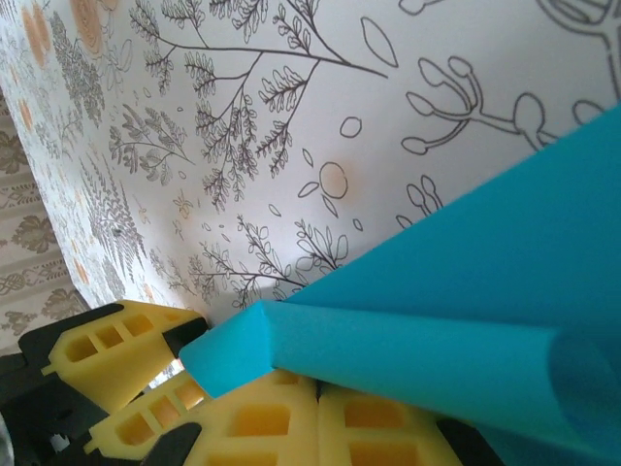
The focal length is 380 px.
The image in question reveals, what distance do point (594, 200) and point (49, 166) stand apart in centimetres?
51.3

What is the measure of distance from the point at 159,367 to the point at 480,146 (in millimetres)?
176

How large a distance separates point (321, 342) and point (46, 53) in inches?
12.31

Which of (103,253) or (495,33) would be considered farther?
(103,253)

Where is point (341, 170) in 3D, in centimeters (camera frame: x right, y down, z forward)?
(0.6, -1.4, 8.6)

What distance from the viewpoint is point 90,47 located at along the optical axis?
0.623ft

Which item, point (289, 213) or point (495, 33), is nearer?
point (495, 33)

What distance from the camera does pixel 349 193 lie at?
86mm

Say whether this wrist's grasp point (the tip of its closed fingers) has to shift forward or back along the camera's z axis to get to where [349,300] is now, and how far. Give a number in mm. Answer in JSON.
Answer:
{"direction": "back", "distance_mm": 17}

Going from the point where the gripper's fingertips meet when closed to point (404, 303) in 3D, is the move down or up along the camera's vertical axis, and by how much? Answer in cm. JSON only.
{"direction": "up", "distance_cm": 2.3}

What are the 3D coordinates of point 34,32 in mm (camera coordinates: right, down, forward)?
(-202, -145, 272)

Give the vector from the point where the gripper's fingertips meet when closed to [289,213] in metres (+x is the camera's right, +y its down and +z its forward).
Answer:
(-0.008, -0.041, 0.013)

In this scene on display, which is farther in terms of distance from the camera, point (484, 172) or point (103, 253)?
point (103, 253)

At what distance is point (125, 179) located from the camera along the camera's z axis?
0.21m

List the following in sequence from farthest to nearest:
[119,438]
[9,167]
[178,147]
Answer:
[9,167], [178,147], [119,438]

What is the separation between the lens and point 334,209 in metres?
0.09

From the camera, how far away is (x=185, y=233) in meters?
0.17

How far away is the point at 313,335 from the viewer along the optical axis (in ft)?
0.23

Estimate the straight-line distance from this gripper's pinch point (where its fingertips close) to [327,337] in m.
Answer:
0.03

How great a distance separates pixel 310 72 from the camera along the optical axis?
8.3 centimetres

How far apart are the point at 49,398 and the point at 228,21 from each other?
14.6 cm

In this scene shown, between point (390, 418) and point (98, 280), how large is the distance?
1.408 feet

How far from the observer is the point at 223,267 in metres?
0.15

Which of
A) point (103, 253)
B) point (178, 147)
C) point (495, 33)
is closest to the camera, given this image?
point (495, 33)

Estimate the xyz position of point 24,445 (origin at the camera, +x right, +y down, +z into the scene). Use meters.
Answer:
(-0.103, 0.076, 0.134)

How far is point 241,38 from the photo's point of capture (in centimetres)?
9.8

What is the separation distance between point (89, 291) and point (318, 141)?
52.9 centimetres
